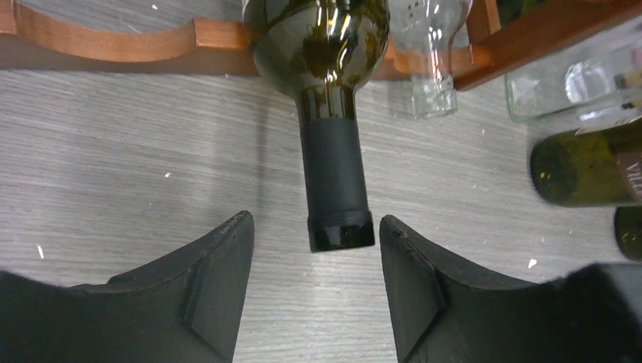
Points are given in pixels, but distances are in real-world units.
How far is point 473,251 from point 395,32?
18.5 cm

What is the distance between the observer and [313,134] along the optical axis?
149 mm

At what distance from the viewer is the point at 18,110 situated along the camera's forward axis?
6.47 inches

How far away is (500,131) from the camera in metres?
0.30

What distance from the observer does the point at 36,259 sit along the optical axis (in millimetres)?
161

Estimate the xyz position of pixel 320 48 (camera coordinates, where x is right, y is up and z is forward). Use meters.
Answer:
(0.000, 0.061, 0.146)

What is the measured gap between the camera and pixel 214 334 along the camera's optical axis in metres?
0.09

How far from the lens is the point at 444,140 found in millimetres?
274

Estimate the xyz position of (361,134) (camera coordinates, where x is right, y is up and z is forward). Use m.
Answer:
(0.030, 0.037, 0.243)

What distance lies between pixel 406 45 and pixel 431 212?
0.13 meters

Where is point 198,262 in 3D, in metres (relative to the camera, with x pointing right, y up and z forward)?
(-0.034, -0.022, 0.090)

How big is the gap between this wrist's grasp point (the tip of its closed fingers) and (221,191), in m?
0.08

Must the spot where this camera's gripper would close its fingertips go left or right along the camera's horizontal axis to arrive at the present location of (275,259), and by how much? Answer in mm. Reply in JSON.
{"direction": "left", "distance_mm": 26}

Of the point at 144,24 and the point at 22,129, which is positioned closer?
the point at 22,129

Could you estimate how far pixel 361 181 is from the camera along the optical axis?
0.15m

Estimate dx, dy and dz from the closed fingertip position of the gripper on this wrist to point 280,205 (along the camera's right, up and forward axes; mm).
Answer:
(-24, 4, 63)

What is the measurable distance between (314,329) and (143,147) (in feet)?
0.50

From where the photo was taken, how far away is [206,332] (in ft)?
0.29

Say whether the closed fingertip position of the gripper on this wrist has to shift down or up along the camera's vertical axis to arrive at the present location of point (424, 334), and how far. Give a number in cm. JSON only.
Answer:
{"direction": "down", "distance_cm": 2.1}

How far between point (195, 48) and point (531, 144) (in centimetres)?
31.2

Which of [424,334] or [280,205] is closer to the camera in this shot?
[424,334]

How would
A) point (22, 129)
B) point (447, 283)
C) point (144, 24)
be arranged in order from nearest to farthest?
point (447, 283), point (22, 129), point (144, 24)

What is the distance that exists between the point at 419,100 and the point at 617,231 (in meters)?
0.31

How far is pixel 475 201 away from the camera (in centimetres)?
28.1

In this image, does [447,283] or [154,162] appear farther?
[154,162]

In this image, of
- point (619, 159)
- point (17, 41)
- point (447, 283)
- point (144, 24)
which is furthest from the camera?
point (619, 159)

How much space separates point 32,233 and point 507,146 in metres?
0.35
